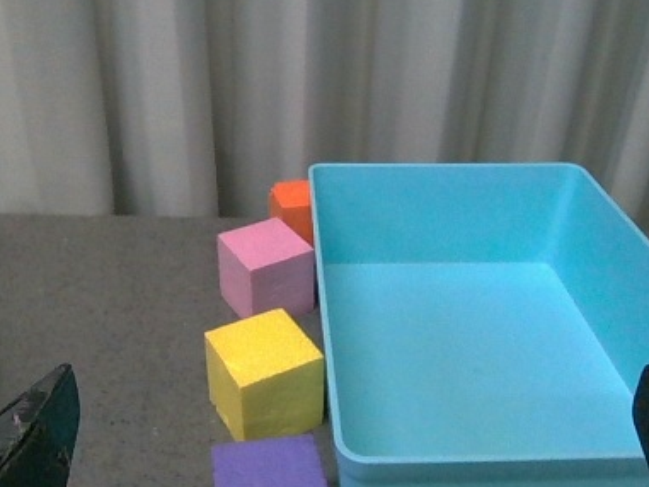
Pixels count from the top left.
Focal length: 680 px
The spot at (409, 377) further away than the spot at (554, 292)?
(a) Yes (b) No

b

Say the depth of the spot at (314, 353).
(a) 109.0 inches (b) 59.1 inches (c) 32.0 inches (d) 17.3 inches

d

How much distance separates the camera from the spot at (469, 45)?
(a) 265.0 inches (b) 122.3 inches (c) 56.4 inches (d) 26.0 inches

d

